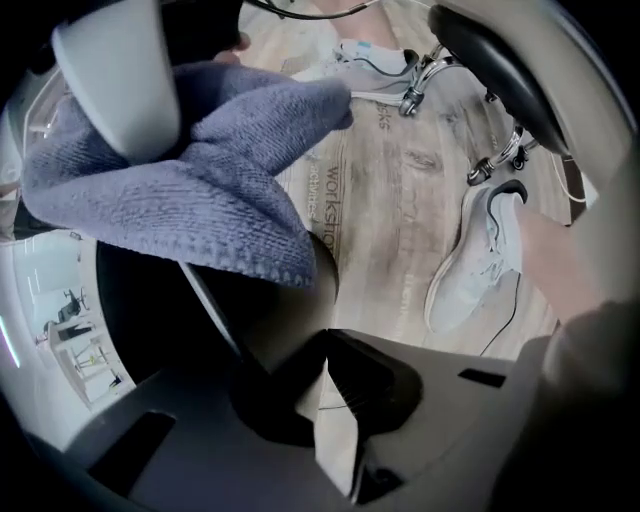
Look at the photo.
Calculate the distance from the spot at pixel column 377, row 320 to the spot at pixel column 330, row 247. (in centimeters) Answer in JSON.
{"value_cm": 17.3}
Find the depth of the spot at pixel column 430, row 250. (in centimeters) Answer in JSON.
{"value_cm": 25.1}
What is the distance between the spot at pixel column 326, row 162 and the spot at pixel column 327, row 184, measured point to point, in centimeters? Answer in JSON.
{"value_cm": 4.7}
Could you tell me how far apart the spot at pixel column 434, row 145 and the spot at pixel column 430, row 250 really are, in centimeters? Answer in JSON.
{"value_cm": 22.4}
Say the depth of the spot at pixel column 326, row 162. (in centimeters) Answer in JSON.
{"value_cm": 26.6}
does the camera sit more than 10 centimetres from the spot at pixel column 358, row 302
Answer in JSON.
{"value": true}
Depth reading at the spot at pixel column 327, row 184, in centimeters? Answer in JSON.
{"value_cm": 27.0}
